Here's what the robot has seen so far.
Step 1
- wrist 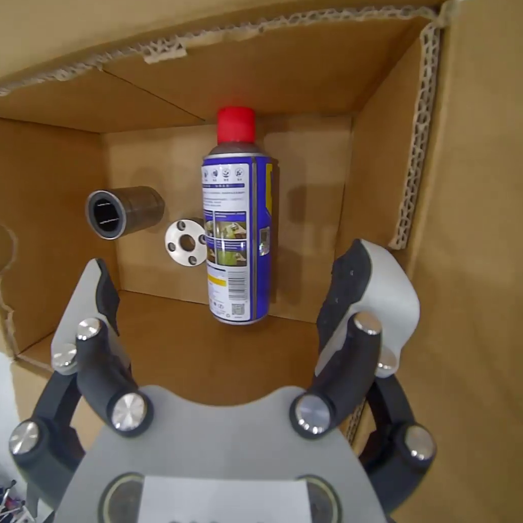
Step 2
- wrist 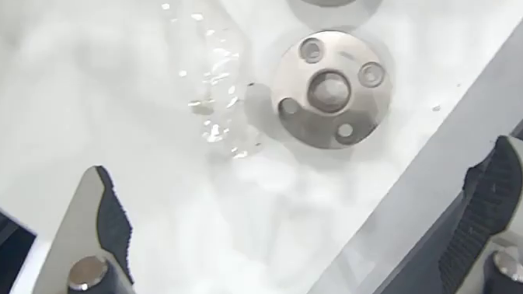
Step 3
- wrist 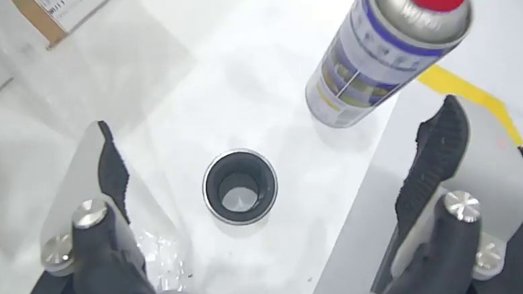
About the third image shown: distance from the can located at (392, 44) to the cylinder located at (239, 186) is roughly 0.18 metres
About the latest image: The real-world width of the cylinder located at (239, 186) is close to 0.05 metres.
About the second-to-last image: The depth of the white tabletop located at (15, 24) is 0.21 metres.
